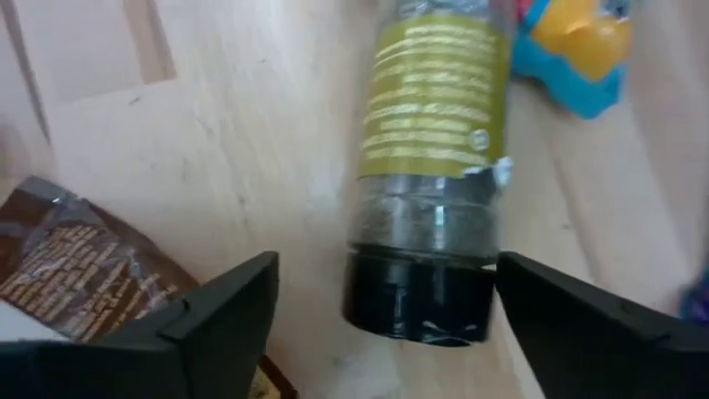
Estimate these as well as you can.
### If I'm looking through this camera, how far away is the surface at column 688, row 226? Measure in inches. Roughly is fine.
6 inches

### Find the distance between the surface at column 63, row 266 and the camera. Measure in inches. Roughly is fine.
4 inches

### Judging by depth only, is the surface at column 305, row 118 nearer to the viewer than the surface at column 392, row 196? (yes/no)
no

